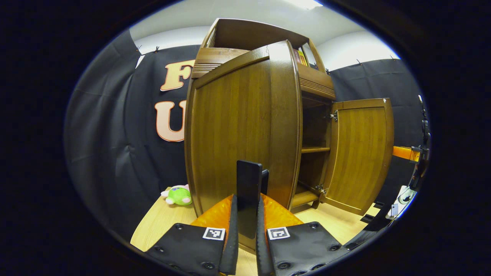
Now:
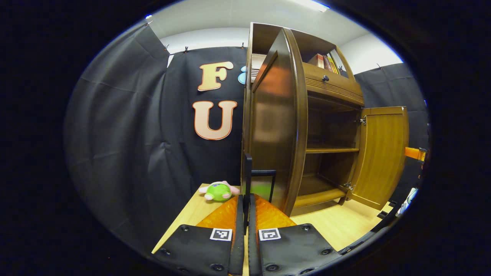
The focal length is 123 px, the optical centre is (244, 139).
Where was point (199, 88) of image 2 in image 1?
[162, 88]
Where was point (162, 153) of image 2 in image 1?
[127, 157]
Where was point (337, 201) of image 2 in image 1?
[311, 205]
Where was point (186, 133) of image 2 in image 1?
[149, 135]
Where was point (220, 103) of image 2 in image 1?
[180, 103]
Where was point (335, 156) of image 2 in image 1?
[304, 156]
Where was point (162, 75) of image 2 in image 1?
[129, 77]
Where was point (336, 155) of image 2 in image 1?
[304, 155]
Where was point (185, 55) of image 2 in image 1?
[155, 55]
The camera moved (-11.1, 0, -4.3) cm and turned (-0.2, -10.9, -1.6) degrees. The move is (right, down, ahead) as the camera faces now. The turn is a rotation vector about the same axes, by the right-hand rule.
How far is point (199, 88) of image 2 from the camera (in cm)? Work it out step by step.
Same point in image 1: (162, 88)
Lens distortion: too large to triangulate
Depth by eye ~ 86.4 cm
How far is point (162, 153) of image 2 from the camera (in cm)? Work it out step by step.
Same point in image 1: (127, 157)
Lens distortion: too large to triangulate
Depth by eye ~ 76.4 cm
